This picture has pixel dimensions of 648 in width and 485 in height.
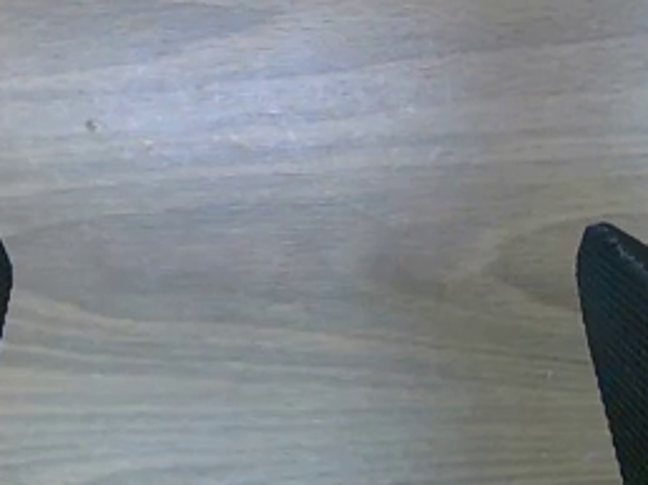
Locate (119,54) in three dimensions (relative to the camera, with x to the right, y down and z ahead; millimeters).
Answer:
(-58, -54, 277)

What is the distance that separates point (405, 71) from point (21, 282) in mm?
128

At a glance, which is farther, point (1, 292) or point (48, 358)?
point (48, 358)

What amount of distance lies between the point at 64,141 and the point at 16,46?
0.107ft

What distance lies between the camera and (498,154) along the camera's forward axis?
0.25 metres

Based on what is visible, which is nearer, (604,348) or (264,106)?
(604,348)

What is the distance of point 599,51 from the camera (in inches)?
9.49

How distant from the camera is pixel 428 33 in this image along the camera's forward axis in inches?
9.95

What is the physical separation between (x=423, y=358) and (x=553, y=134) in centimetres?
6.6

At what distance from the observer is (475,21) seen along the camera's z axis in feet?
0.82

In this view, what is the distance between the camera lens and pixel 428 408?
26.0 centimetres

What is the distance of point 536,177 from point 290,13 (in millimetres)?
79

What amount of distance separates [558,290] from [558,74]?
54 mm

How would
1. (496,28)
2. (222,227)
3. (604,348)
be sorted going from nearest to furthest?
(604,348) < (496,28) < (222,227)

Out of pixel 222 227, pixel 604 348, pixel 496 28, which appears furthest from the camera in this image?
pixel 222 227

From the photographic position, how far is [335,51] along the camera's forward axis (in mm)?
260

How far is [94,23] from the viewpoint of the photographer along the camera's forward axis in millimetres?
279

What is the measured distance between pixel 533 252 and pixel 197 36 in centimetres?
10.8

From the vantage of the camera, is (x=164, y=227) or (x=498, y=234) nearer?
(x=498, y=234)

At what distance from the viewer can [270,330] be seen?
270 millimetres

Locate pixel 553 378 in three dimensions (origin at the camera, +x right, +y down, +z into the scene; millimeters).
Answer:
(57, 33, 250)

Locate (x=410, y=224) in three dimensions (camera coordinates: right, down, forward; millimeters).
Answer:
(22, -5, 257)

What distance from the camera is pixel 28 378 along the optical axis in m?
0.29
